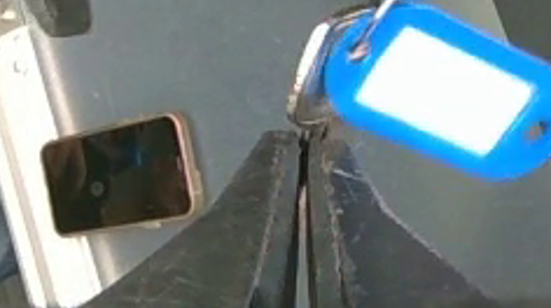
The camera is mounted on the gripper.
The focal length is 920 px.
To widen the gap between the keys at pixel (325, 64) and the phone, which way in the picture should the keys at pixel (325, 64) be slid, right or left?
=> right
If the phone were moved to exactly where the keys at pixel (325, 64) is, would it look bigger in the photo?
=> yes
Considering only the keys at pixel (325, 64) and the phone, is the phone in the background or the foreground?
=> the background
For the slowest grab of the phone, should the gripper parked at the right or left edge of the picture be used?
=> right
